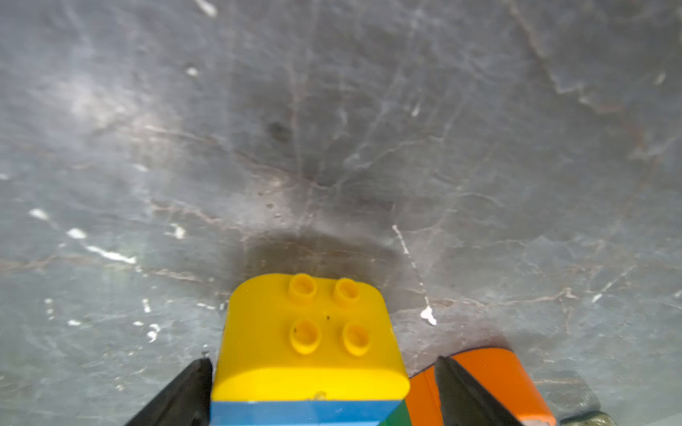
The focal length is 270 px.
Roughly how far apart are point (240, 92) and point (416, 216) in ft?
0.202

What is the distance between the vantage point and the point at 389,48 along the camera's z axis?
0.061 metres

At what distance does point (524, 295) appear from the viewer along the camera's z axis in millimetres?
128

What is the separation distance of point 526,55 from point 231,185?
3.09 inches

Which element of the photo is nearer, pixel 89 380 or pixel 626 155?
pixel 626 155

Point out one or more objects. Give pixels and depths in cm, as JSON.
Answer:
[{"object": "orange dome", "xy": [499, 379], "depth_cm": 14.2}, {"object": "yellow dome", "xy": [308, 334], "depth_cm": 7.8}]

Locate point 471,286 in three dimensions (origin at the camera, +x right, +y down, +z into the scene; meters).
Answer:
(0.055, 0.029, 0.118)

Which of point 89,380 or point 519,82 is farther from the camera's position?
point 89,380

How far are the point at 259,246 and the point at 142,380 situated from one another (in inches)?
4.06

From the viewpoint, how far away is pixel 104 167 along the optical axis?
0.065m

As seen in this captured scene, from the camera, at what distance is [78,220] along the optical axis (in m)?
0.072

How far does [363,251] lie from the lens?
96 millimetres

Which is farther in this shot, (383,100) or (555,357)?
(555,357)

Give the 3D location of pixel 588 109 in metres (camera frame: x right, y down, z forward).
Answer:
(0.067, -0.026, 0.077)

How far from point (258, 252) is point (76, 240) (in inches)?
2.07

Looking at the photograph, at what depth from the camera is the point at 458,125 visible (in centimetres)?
7.4

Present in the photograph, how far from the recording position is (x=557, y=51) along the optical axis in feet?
0.220

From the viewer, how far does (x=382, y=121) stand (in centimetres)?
7.0
